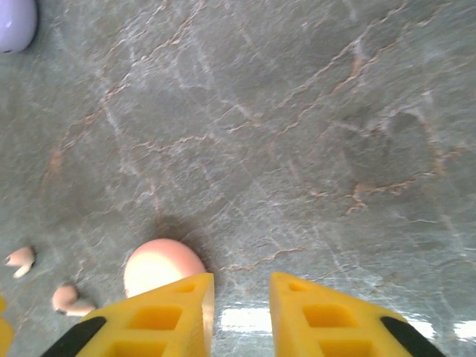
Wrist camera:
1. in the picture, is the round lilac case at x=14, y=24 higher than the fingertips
yes
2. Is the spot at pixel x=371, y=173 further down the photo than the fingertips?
no
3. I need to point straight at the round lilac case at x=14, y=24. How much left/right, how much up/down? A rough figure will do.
14 cm to the left; 8 cm up
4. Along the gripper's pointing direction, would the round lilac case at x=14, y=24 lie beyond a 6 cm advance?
yes
